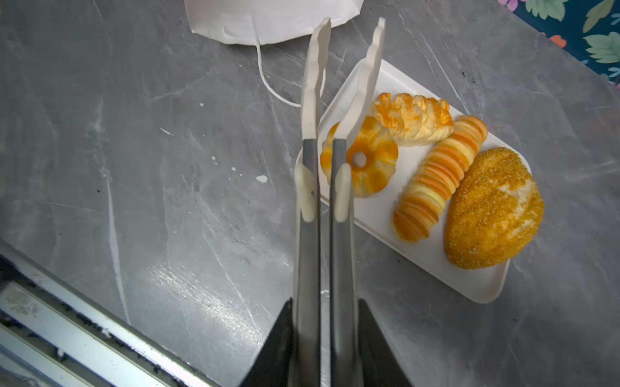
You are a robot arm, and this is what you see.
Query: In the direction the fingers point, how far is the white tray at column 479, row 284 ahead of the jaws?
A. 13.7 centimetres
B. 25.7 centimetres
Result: A
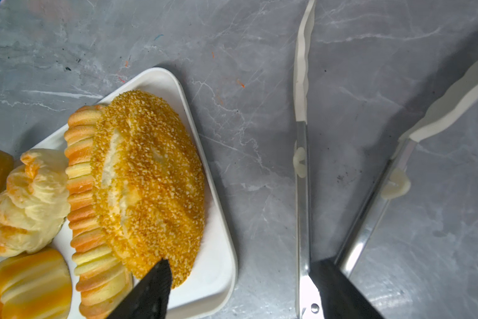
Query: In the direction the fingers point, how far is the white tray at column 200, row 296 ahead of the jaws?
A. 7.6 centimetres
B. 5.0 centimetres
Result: B
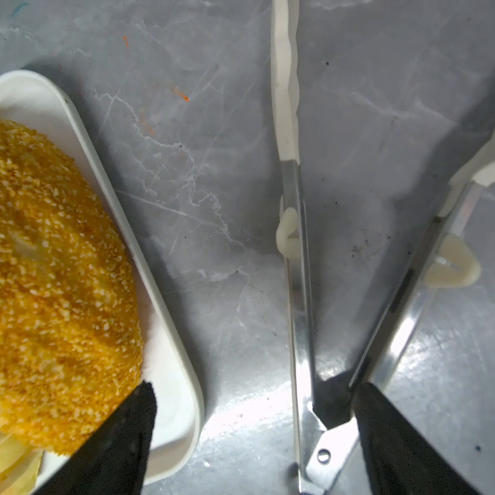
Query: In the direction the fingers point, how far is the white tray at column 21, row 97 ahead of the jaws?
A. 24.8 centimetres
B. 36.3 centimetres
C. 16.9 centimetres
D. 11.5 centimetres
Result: D
